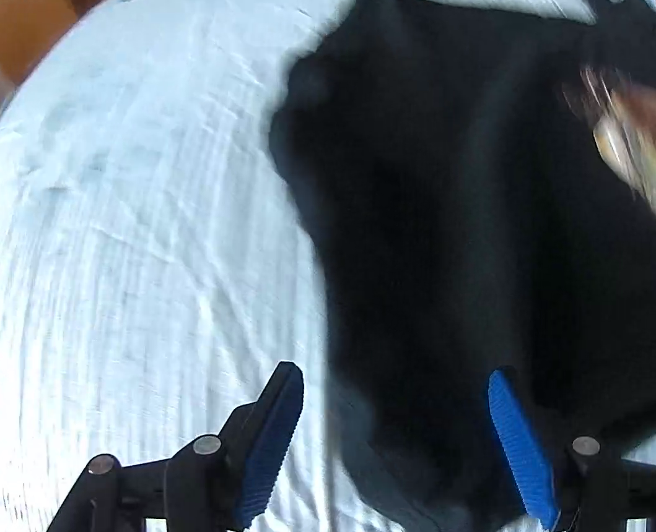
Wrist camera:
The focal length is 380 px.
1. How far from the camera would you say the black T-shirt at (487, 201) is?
17.5 centimeters.
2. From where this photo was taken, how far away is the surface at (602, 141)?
19.0 centimeters.
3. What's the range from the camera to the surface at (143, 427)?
16.6 centimeters.
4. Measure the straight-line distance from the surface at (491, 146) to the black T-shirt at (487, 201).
4.3 centimeters.
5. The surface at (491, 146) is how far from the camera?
19.4 centimeters.
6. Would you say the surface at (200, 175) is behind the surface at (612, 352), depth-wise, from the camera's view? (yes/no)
Yes.
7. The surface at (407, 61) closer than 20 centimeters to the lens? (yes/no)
No.
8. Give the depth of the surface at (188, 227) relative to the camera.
20.6 centimeters.
